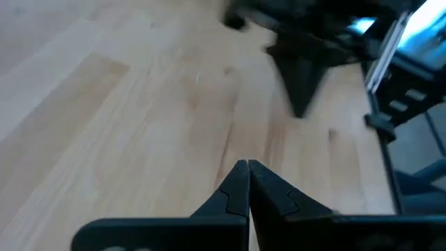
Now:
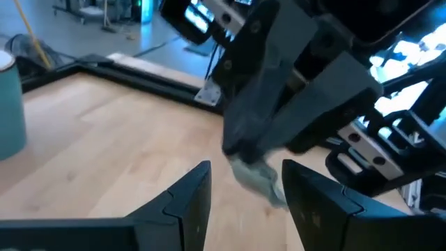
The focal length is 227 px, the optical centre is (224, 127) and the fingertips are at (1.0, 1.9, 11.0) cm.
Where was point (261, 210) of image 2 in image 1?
[221, 70]
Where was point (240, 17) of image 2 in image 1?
out of view
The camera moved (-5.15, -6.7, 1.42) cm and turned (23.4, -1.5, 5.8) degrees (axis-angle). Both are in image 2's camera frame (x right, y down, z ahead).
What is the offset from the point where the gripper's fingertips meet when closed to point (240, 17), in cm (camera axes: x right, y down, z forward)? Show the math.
In image 1: out of view, so can't triangulate
Depth: about 12.1 cm
Right of the camera = (x - centre x) * depth / focal length = (240 - 224) * 12.1 / 227 = 0.9 cm
Down from the camera = (y - centre y) * depth / focal length = (17 - 127) * 12.1 / 227 = -5.9 cm
Offset = (right, down, depth) - fingertips = (0.9, -5.9, 12.1) - (1.0, 1.9, 11.0) = (-0.1, -7.8, 1.1) cm
Would closing now pinch that exact spot? no
